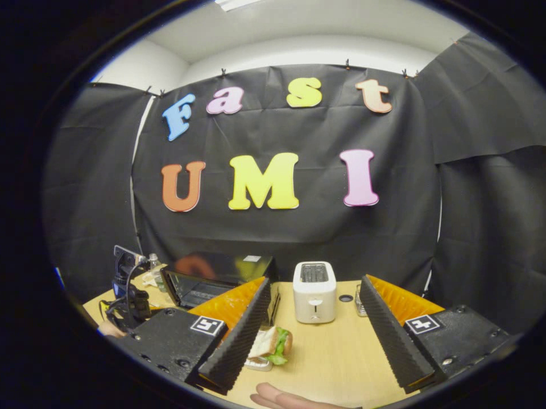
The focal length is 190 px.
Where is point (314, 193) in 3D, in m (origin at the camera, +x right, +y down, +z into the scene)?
(0.183, -0.054, 0.802)

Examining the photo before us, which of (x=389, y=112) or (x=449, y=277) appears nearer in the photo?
(x=449, y=277)

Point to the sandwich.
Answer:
[271,343]

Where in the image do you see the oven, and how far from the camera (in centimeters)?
[215, 281], 43.3 centimeters

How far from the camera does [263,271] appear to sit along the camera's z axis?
0.49 metres

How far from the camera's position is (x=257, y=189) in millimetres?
866

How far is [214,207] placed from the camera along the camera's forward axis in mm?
910

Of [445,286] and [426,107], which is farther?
[426,107]

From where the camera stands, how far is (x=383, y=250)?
2.340 ft

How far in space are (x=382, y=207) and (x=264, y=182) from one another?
0.57m

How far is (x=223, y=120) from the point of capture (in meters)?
0.91

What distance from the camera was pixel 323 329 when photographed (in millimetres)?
393

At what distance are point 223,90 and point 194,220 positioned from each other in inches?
34.98

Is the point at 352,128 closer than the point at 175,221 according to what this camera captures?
Yes

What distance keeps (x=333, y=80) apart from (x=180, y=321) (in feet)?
3.93

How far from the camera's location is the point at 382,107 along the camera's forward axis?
2.313 ft

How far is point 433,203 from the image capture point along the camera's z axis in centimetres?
62.8

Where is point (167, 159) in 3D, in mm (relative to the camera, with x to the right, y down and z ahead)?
(-665, -310, 958)

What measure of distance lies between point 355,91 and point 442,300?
1338mm
